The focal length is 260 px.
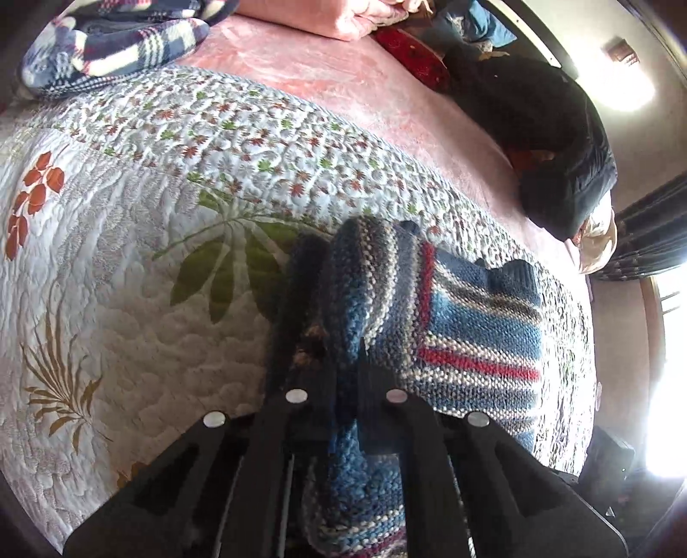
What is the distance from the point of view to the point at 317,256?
0.179m

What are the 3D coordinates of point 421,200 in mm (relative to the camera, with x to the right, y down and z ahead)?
(86, -92, 279)

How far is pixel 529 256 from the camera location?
39.8cm

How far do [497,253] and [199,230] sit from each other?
0.373 metres

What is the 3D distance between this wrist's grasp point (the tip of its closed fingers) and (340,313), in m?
0.019

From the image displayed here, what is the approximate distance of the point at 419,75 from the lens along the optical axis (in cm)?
44.6

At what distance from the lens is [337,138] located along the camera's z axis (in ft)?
0.824

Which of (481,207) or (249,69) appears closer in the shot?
(249,69)

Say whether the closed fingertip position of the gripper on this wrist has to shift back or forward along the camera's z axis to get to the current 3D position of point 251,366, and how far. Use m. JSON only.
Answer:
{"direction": "forward", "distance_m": 0.029}

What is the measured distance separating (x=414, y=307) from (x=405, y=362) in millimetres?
33

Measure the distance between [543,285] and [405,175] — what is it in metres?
0.354

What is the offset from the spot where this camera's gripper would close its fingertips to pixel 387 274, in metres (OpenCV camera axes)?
(0.024, -0.039, 0.019)

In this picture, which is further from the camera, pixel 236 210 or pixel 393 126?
pixel 393 126

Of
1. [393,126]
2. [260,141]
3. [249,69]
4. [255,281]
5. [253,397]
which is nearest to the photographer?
[253,397]

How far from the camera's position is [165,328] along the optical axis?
0.140 metres

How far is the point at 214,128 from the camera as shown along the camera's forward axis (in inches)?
7.34

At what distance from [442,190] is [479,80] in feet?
1.475

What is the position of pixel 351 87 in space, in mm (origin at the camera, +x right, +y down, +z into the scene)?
(9, -284, 309)

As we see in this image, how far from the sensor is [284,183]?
0.203 metres

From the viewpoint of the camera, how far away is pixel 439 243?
10.80 inches

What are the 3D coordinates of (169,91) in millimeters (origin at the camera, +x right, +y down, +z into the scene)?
(-183, -199, 174)

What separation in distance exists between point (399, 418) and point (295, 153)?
0.222m

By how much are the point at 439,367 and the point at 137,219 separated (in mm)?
229

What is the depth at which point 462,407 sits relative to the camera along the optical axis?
0.475 feet

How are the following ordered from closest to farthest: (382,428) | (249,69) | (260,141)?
(382,428)
(260,141)
(249,69)

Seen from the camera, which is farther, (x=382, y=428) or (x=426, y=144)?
(x=426, y=144)

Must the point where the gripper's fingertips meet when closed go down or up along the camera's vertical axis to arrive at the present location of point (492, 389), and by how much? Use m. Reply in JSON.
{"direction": "down", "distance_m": 0.042}
